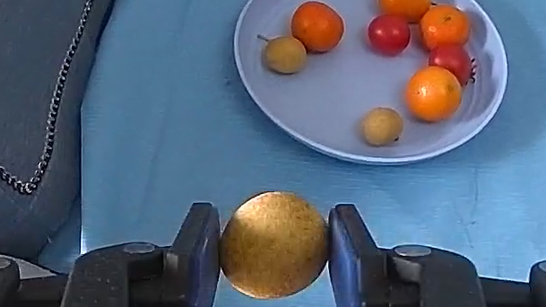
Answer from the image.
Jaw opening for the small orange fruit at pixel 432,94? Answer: 3.7 cm
